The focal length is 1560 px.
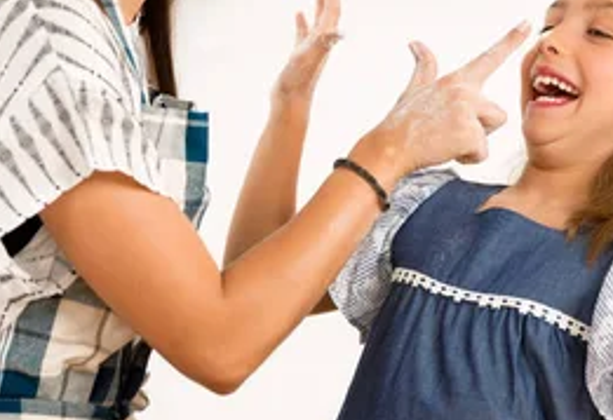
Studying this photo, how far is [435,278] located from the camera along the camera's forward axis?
1.60 meters

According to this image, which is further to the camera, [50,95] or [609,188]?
[609,188]

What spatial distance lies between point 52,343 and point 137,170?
0.20m

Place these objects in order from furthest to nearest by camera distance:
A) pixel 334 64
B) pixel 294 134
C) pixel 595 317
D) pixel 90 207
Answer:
pixel 334 64 > pixel 294 134 > pixel 595 317 > pixel 90 207

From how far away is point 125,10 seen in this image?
146cm

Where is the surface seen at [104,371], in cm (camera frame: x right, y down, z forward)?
(-18, 14, 137)

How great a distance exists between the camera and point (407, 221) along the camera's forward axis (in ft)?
5.55

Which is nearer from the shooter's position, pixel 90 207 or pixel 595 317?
pixel 90 207

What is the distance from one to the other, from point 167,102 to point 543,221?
0.43 m

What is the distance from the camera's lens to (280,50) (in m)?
3.00

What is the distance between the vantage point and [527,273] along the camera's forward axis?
1549mm

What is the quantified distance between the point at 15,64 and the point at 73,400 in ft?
0.99

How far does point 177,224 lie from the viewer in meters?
1.21

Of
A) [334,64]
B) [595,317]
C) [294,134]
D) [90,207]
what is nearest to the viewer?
[90,207]

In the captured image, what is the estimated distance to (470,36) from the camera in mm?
3003

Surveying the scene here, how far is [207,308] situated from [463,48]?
188 cm

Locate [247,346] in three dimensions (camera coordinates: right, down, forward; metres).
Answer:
(-0.05, 0.11, 1.23)

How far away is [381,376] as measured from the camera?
1.56 meters

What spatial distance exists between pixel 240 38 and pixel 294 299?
1799 mm

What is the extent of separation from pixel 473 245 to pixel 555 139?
0.17m

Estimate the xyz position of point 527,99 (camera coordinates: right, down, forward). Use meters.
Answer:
(0.25, -0.12, 1.74)

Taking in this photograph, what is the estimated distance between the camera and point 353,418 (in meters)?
1.58

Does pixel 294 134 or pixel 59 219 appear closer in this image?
pixel 59 219
